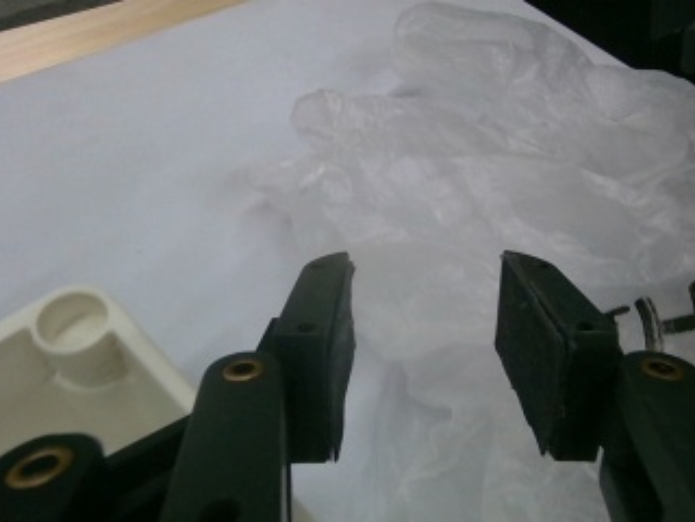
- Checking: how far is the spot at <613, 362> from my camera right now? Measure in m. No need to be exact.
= 0.06
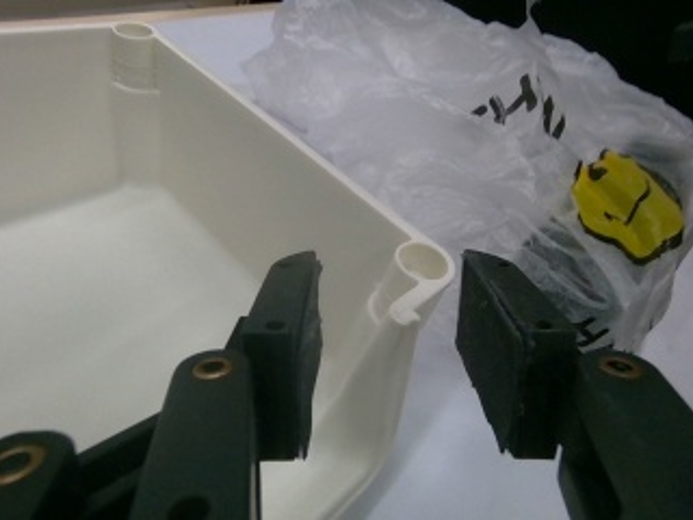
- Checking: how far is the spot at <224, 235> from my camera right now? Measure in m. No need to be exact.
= 0.23
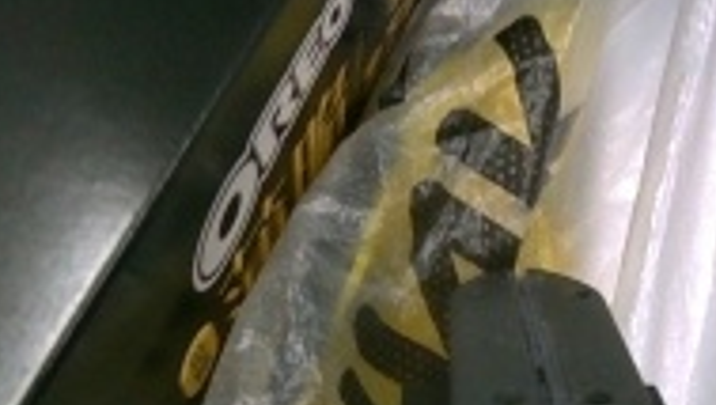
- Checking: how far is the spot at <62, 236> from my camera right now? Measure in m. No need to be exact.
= 0.07
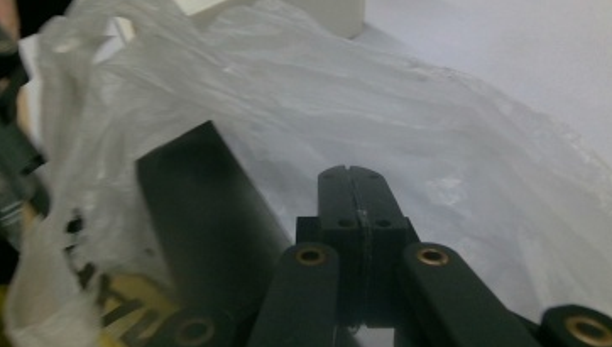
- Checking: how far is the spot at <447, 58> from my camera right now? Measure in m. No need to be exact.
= 0.29
